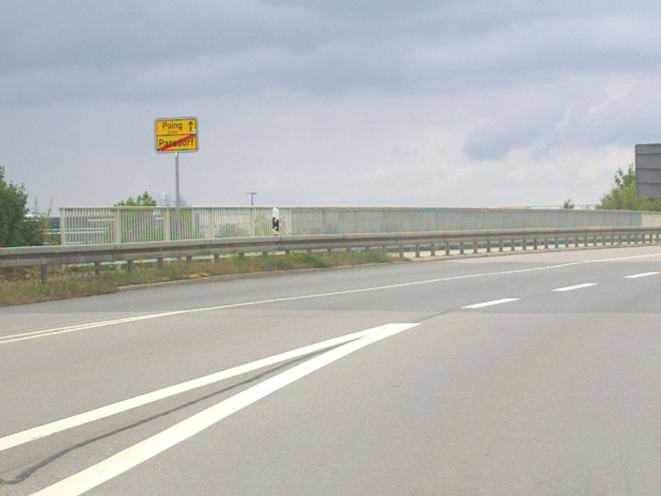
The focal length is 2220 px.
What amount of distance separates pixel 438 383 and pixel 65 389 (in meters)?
3.25

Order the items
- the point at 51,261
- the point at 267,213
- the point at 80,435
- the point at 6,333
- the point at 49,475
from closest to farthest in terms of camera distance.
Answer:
the point at 49,475
the point at 80,435
the point at 6,333
the point at 51,261
the point at 267,213

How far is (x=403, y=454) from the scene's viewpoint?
14395mm

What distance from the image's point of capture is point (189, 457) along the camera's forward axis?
14346 mm

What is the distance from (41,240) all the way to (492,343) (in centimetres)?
2035

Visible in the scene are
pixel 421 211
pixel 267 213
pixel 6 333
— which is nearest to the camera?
pixel 6 333

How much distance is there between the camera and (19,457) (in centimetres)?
1433

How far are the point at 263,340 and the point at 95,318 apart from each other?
5.85 metres

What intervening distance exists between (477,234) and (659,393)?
133ft

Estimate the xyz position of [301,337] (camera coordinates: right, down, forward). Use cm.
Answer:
(-33, 102, 2564)

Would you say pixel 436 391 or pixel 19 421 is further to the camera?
pixel 436 391

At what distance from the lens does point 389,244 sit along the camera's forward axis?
172ft

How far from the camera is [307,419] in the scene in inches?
656

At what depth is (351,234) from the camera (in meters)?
58.5

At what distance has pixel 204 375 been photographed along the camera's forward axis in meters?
20.8

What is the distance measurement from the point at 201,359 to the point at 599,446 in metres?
8.36

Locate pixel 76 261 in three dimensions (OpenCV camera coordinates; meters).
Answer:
(-4.19, 0.22, 37.09)

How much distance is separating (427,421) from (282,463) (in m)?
2.82

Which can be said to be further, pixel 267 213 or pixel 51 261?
pixel 267 213

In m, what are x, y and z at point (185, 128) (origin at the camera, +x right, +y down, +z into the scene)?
(-2.75, -2.27, 42.52)

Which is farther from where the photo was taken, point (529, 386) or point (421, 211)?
point (421, 211)

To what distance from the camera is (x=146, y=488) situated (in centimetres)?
1282

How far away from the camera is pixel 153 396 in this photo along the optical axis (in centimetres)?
1859
